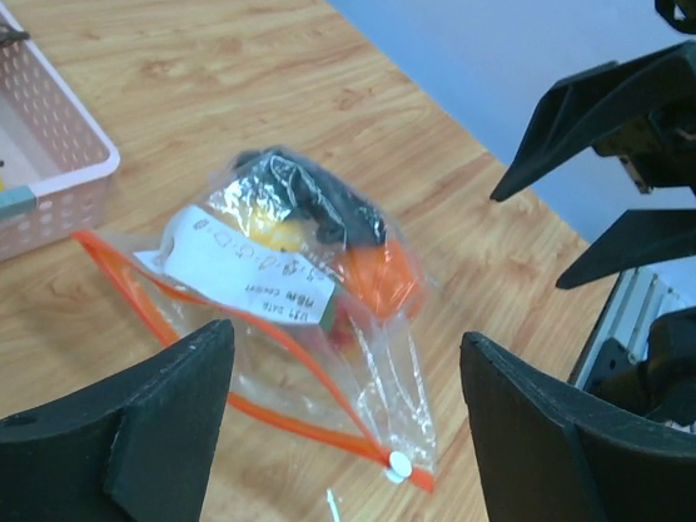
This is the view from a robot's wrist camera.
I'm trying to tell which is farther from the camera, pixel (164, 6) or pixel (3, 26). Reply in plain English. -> Pixel (164, 6) lies farther out.
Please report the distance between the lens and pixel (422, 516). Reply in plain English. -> Around 37.7cm.
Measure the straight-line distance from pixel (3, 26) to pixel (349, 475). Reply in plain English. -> Straight line: 43.4cm.
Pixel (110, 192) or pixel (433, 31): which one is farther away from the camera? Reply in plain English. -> Pixel (433, 31) is more distant.
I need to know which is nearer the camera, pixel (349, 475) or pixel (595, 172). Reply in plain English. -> That's pixel (349, 475).
